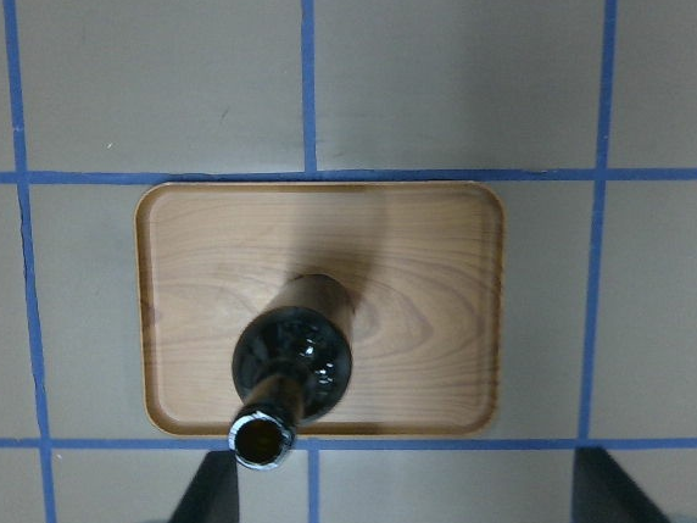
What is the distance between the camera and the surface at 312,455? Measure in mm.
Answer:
513 millimeters.
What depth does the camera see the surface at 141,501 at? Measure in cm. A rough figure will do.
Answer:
52 centimeters.
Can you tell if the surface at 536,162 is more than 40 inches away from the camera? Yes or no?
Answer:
No.
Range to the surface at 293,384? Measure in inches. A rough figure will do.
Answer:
11 inches.
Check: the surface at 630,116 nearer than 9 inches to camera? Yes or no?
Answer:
No.
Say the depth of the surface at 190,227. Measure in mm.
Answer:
482 millimeters.
